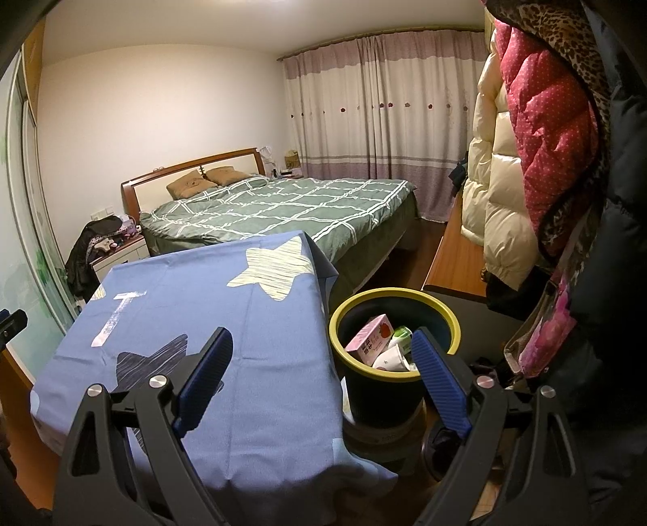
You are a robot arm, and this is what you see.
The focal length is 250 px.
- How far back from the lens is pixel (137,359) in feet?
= 1.0
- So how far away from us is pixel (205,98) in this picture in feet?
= 7.6
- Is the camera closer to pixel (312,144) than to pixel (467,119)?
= Nope.
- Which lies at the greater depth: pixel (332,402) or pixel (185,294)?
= pixel (185,294)
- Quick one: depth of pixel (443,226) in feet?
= 8.9
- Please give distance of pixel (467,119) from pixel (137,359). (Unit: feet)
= 10.6
